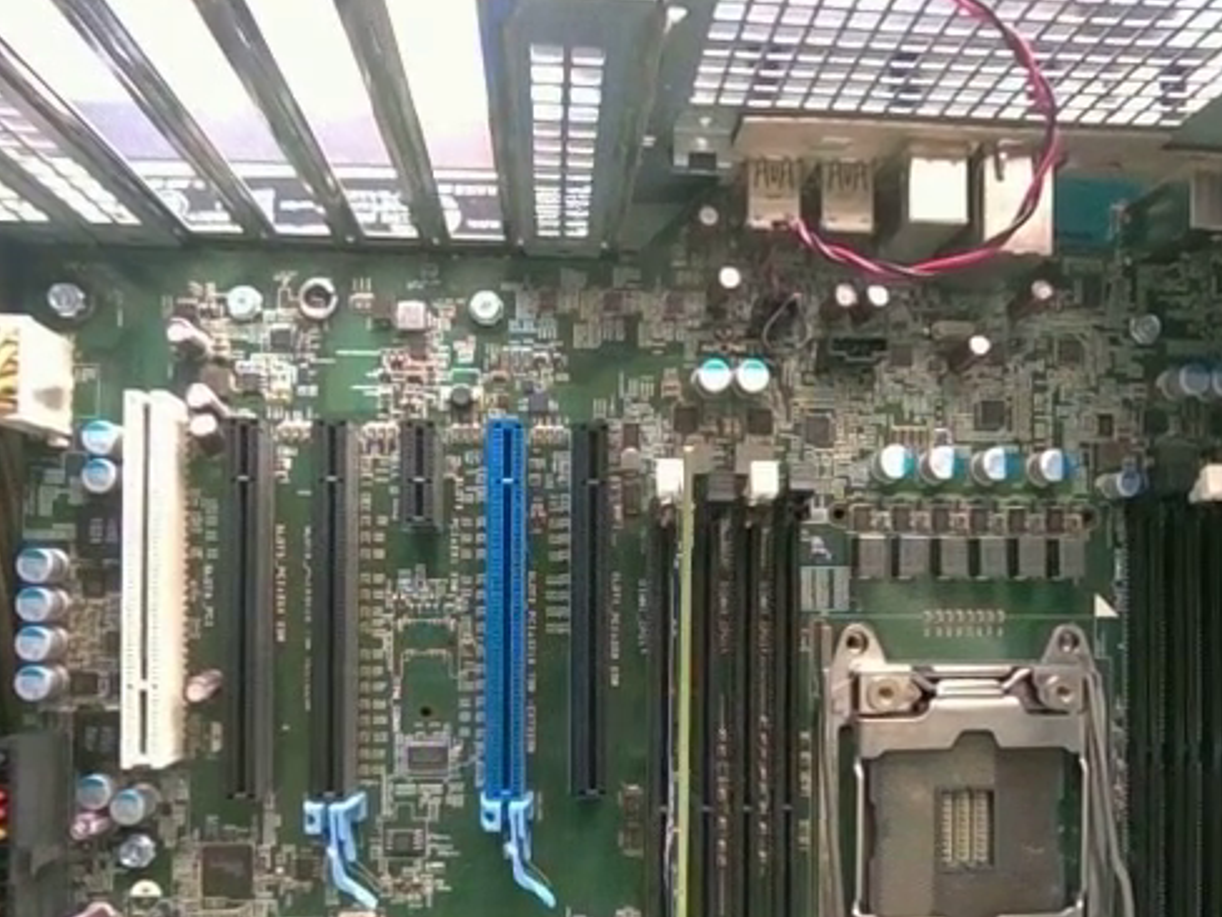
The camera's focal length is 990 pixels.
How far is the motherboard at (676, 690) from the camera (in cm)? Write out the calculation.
Physical size ≈ 29.6 cm
Edge pixels: (21, 693), (1218, 688)
Apparent size = √((1218 − 21)² + (693 − 688)²) = 1197 px
Depth = focal length × physical size ÷ apparent size = 990 × 29.6 ÷ 1197 = 24.5 cm
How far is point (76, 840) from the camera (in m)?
0.228
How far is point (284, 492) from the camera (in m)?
0.240
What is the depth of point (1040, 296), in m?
0.245
